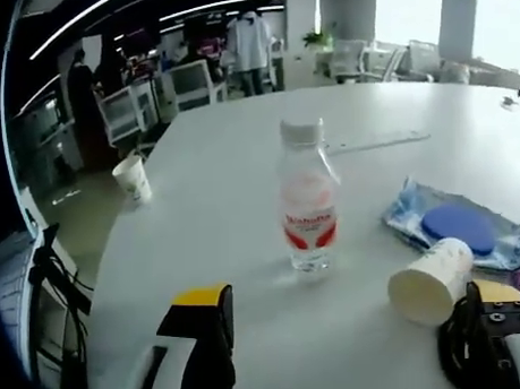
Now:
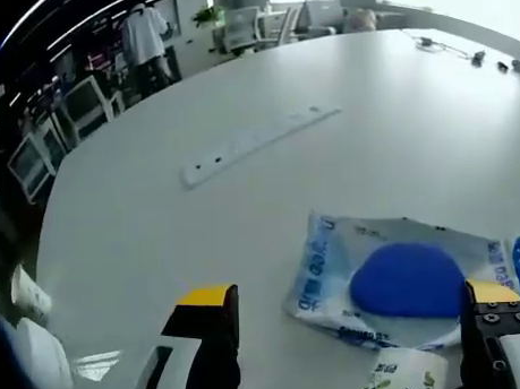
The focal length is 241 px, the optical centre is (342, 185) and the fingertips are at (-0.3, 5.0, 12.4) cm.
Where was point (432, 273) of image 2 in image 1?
[473, 231]
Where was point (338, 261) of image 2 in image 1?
[418, 207]
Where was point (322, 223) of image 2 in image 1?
[413, 184]
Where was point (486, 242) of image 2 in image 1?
[511, 223]
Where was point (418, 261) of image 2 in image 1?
[466, 221]
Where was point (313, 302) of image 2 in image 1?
[399, 219]
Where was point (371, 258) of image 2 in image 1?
[436, 209]
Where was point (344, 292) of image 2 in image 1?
[418, 221]
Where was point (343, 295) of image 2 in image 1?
[417, 222]
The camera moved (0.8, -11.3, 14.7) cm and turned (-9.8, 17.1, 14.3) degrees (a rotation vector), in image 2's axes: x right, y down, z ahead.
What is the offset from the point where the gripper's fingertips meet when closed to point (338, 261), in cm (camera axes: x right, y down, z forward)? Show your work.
Same point in image 1: (418, 207)
Lens distortion: small
With the camera's turn undone = (418, 207) rotated by (9.8, -17.1, -14.3) degrees = (342, 156)
Disparity in y = 156 - 261 = -105 px
Pixels from centre = 156 - 185 = -29 px
Depth = (focal length · move down - pixels from centre · move ahead) / disparity = (241 · (-11.3) - (-29) · 14.7) / (-105) = (-2723.3 - (-426.3)) / (-105) = -2297 / (-105) = 21.9 cm
Right of the camera ≈ -0.4 cm
Down from the camera ≈ 7.2 cm
Offset = (right, down, depth) - fingertips = (-0.4, 7.2, 21.9) - (-0.3, 5.0, 12.4) = (-0.1, 2.2, 9.5) cm
Between the fingers? no
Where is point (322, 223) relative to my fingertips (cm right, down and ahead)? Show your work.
Same point in image 1: (413, 184)
Lens distortion: small
With the camera's turn undone = (413, 184) rotated by (9.8, -17.1, -14.3) degrees = (333, 135)
Disparity in y = 135 - 223 = -88 px
Pixels from centre = 135 - 185 = -50 px
Depth = (focal length · move down - pixels from centre · move ahead) / disparity = (241 · (-11.3) - (-50) · 14.7) / (-88) = (-2723.3 - (-735)) / (-88) = -1988.3 / (-88) = 22.6 cm
Right of the camera = (x - centre x) · depth / focal length = (322 - 342) · 22.6 / 241 = -1.9 cm
Down from the camera = (y - centre y) · depth / focal length = (223 - 185) · 22.6 / 241 = 3.6 cm
Offset = (right, down, depth) - fingertips = (-1.9, 3.6, 22.6) - (-0.3, 5.0, 12.4) = (-1.6, -1.4, 10.2) cm
Between the fingers? no
